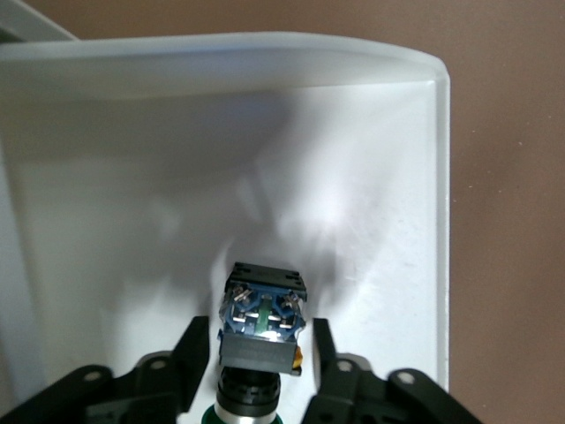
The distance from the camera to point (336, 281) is 0.188 meters.
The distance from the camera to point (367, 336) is 0.193 meters.
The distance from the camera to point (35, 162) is 0.169 meters.
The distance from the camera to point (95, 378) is 0.107 meters.
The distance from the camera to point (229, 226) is 0.179 meters.
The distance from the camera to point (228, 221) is 0.179 meters.
